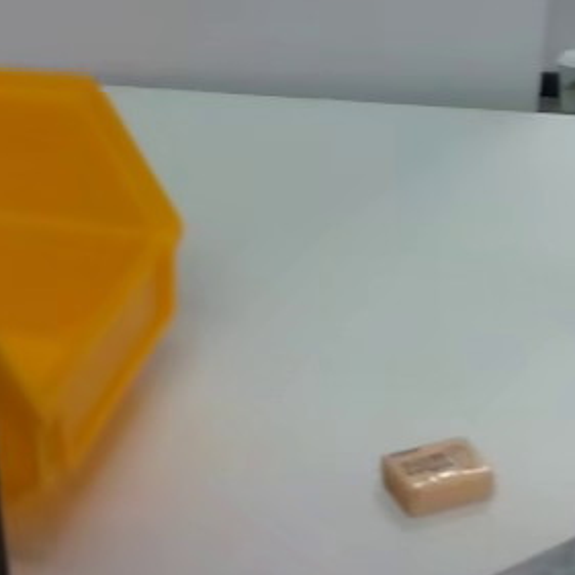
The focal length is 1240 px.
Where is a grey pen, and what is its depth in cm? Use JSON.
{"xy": [567, 569], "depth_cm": 38.9}
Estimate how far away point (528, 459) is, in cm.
45.6
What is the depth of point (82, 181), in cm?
49.5
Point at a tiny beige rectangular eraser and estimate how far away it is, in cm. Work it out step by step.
Location: (434, 473)
Edge pixels: (386, 489), (490, 466)
Size in pixels = sqrt((490 - 386)**2 + (489 - 466)**2) = 107 px
Real size ~ 3.6 cm
Depth = focal length * real size / size in pixels = 1240 * 3.6 / 107 = 41.7 cm
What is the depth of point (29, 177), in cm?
50.2
